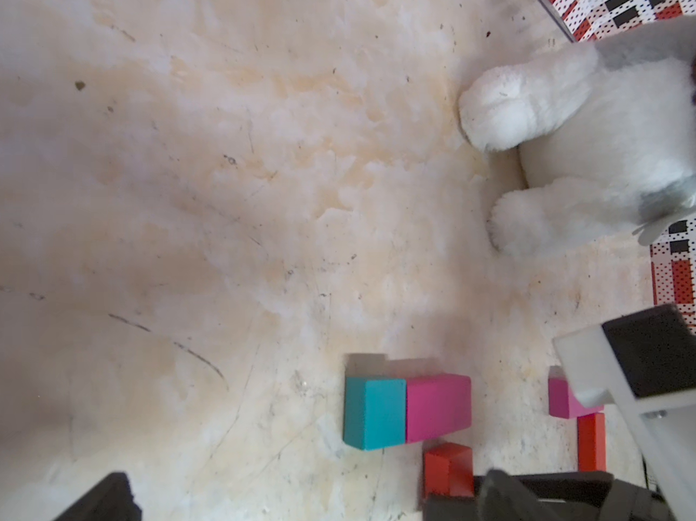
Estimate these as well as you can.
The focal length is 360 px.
Query: how far forward along the gripper's pointing direction is the teal block at [375, 397] relative to the finger tips
Answer in cm. Number only.
Result: 6.8
Query: You're trying to reach the teal block at [375, 397]. Move left or right?
Result: right
Query: From fingertips to the red block at [591, 424], what's the distance? Answer in cm. Number only.
Result: 37.1
Query: What's the straight-line gap from fingertip to the small magenta block at [436, 395]? Answer in cm. Number only.
Result: 12.6
